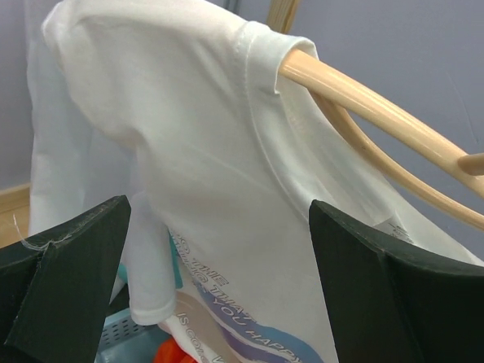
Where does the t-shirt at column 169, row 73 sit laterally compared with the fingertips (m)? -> left: 0.024 meters
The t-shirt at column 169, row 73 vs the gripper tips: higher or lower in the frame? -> higher
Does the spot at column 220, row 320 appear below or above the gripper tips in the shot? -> below
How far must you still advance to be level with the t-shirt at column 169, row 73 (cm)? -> roughly 5.3 centimeters
